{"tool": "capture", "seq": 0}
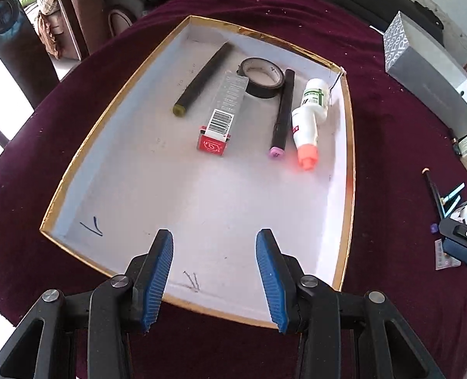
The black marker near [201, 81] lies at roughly 24.0 centimetres from the camera.
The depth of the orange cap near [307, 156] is 22.3 centimetres.
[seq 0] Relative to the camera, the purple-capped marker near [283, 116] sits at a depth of 24.4 centimetres.
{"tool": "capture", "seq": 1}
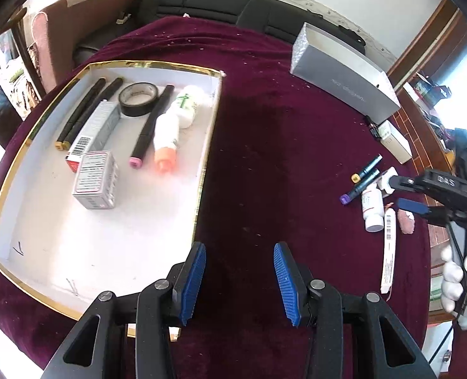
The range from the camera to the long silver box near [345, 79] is 33.3 centimetres.
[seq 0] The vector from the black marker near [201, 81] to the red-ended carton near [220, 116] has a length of 6.6 centimetres.
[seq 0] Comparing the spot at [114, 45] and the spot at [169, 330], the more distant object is the spot at [114, 45].
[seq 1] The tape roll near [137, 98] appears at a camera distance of 22.8 centimetres.
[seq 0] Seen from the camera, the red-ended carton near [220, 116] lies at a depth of 20.8 centimetres.
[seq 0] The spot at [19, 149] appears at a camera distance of 17.0 centimetres.
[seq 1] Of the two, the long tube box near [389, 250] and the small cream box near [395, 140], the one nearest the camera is the long tube box.
